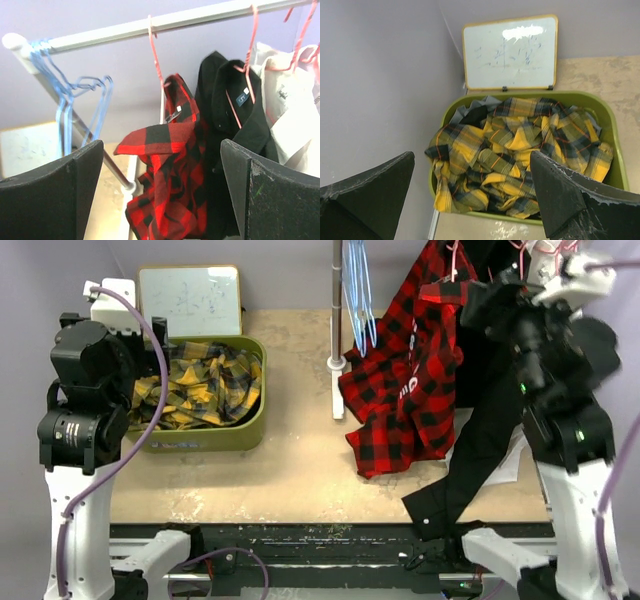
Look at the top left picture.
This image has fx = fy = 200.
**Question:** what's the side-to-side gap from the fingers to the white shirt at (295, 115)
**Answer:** Right 17.6 centimeters

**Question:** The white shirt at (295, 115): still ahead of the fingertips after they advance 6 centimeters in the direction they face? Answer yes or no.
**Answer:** Yes

